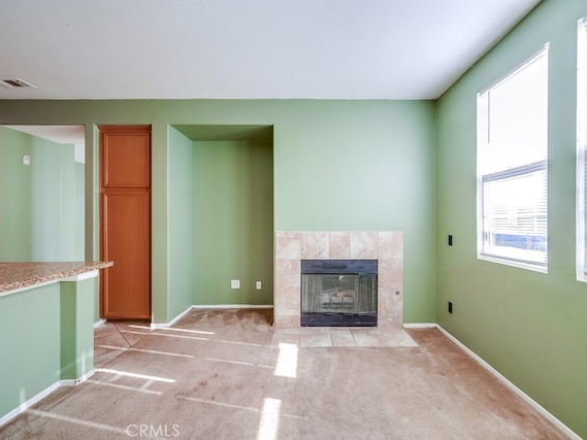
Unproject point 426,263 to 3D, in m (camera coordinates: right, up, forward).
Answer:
(1.60, -0.52, 3.32)

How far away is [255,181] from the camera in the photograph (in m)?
4.11

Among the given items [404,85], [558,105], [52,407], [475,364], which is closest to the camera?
[558,105]

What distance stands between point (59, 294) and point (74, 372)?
606 millimetres

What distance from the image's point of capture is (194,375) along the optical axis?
2355mm

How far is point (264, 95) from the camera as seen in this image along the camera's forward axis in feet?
10.8

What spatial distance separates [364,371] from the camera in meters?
2.36

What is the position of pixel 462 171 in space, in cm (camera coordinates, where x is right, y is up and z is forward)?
(169, 48, 274)

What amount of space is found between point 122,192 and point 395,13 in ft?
11.1

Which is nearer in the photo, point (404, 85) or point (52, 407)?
point (52, 407)

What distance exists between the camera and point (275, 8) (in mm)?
1899

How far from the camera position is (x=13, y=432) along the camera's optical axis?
1.77 m

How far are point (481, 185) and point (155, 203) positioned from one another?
3462mm

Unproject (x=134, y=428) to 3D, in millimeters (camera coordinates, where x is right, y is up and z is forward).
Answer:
(-959, -1268, 1780)

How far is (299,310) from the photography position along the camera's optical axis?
3367 mm

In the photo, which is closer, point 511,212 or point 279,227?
point 511,212

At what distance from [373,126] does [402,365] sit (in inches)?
100

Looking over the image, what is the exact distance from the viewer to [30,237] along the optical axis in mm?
3951

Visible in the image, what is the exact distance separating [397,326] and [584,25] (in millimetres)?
2986

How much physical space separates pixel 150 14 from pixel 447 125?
289cm

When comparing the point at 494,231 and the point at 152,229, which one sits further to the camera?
the point at 152,229

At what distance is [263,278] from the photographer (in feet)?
13.5

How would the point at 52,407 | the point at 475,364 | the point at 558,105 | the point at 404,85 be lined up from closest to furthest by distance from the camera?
the point at 558,105, the point at 52,407, the point at 475,364, the point at 404,85
